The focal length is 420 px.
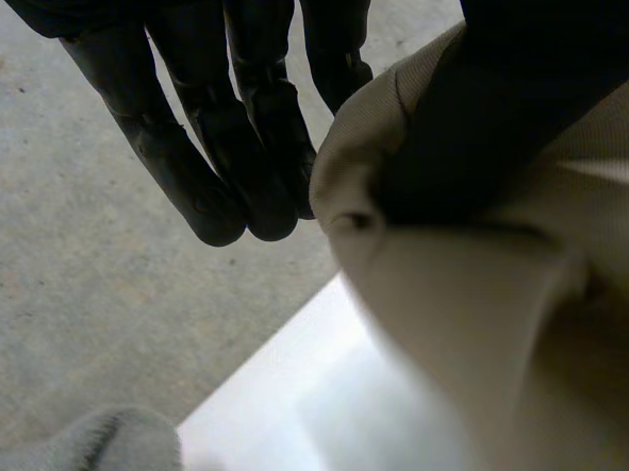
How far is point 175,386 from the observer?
48.3 cm

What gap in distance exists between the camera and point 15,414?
1.439ft

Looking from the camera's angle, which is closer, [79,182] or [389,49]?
[79,182]

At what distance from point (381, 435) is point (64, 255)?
1.227ft

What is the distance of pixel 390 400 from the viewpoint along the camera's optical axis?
270mm

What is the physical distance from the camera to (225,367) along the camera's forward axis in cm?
49.7

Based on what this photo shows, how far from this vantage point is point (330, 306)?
45.9cm

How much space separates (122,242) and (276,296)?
0.602 ft

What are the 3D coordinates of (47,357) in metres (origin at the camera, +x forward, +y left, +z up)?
(0.443, 0.285, -0.131)

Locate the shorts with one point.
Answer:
[489,338]

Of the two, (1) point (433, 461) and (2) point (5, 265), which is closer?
(1) point (433, 461)

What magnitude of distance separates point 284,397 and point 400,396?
0.126m

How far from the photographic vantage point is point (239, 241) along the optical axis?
1.626ft

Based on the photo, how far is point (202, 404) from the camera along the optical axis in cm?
47.9

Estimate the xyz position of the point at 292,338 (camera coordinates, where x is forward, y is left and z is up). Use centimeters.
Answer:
(45.8, 2.5, -11.4)

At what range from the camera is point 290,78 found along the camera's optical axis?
1.655ft

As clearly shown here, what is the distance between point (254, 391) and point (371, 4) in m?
0.478

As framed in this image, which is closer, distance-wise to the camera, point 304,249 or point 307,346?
point 307,346
